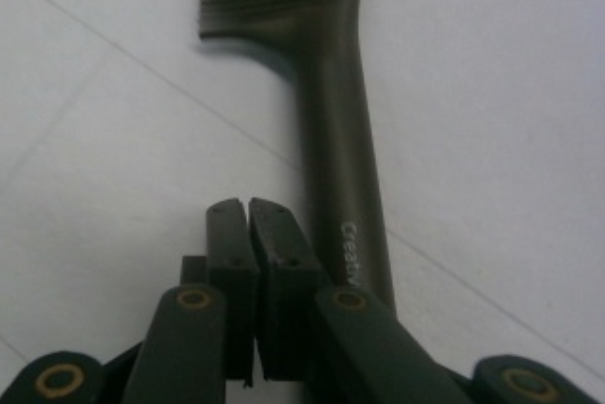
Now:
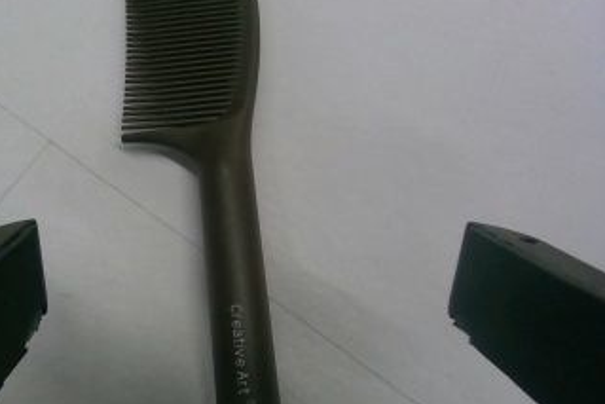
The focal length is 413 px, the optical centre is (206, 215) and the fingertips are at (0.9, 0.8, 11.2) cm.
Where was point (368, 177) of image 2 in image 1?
[506, 77]
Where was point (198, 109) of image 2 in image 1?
out of view
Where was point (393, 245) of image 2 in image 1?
[537, 161]
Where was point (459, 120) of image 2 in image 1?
out of view
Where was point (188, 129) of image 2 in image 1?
[280, 18]
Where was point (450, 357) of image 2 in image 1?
out of view
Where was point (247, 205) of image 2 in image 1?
[355, 109]
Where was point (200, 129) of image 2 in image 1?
[295, 16]
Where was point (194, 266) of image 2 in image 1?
[286, 186]
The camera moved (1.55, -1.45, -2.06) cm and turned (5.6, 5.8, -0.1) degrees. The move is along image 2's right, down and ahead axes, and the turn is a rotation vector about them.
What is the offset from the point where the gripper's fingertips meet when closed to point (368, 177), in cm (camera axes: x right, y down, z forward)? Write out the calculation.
Match in image 1: (506, 77)
Lens distortion: small
With the camera's turn undone = (506, 77) rotated by (-5.6, -5.8, 0.1) degrees = (440, 128)
Parallax in x = 440 − 368 = 72 px
Pixels from centre = 440 − 206 = 234 px
Depth = (focal length × move right − pixels from centre × move ahead) ÷ parallax = (413 × 1.55 − 234 × (-2.06)) ÷ 72 = (640.15 − (-482.04)) ÷ 72 = 1122.19 ÷ 72 = 15.6 cm
Right of the camera = (x − centre x) × depth ÷ focal length = (368 − 206) × 15.6 ÷ 413 = 6.1 cm
Down from the camera = (y − centre y) × depth ÷ focal length = (177 − 215) × 15.6 ÷ 413 = -1.4 cm
Offset = (right, down, depth) − fingertips = (6.1, -1.4, 15.6) − (0.9, 0.8, 11.2) = (5.2, -2.2, 4.4) cm
Is that point where the fingertips would close? no
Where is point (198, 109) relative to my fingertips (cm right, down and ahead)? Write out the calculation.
Match in image 1: out of view, so can't triangulate
Depth by eye ≈ 14.9 cm
Right of the camera = (x − centre x) × depth ÷ focal length = (198 − 206) × 14.9 ÷ 413 = -0.3 cm
Down from the camera = (y − centre y) × depth ÷ focal length = (109 − 215) × 14.9 ÷ 413 = -3.8 cm
Offset = (right, down, depth) − fingertips = (-0.3, -3.8, 14.9) − (0.9, 0.8, 11.2) = (-1.2, -4.6, 3.7) cm
Is that point where the fingertips would close? no
